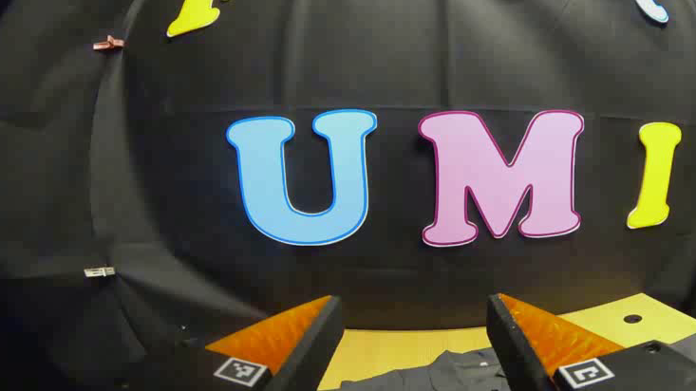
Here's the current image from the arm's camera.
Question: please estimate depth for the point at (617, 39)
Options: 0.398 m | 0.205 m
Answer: 0.398 m

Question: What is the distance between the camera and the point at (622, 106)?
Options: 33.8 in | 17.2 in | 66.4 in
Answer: 17.2 in

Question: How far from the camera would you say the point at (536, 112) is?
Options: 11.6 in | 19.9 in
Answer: 19.9 in

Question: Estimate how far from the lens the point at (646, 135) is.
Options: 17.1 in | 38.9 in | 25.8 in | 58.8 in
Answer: 17.1 in

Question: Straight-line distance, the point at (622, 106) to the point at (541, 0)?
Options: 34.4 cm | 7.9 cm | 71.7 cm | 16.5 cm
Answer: 34.4 cm

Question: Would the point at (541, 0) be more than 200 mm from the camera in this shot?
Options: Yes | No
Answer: Yes

